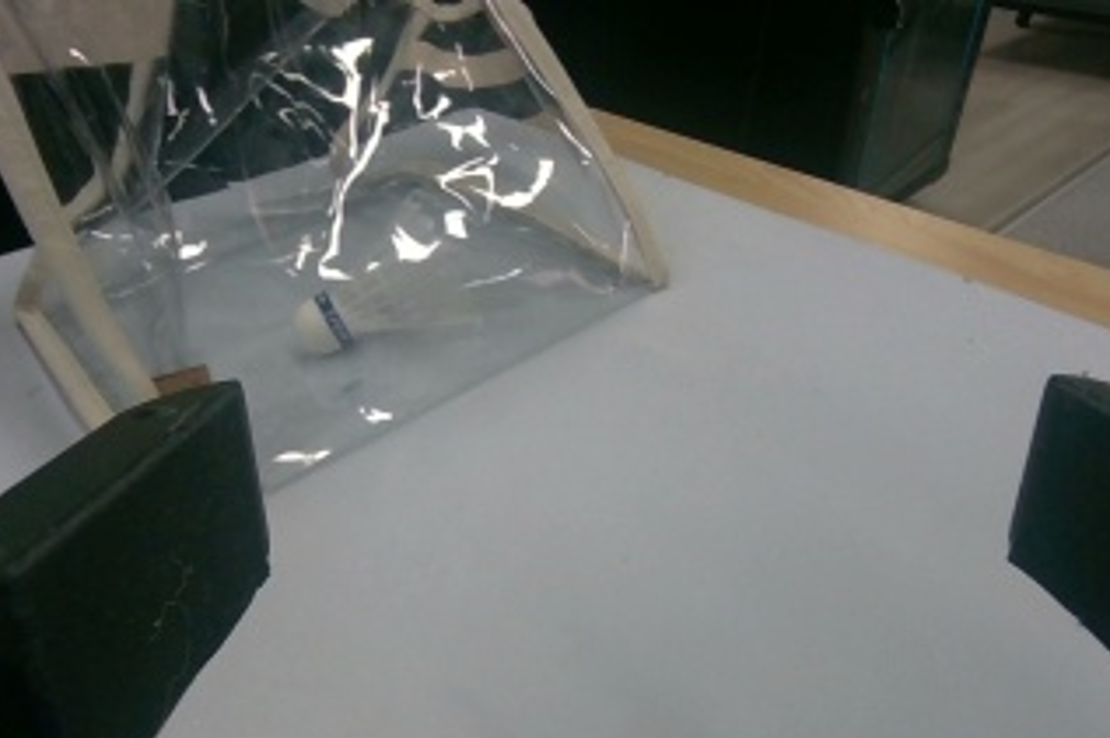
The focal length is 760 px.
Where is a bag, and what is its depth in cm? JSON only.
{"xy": [320, 187], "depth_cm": 44.2}
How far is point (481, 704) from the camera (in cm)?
21.8
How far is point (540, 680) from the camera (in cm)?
22.3
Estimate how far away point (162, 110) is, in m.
0.377
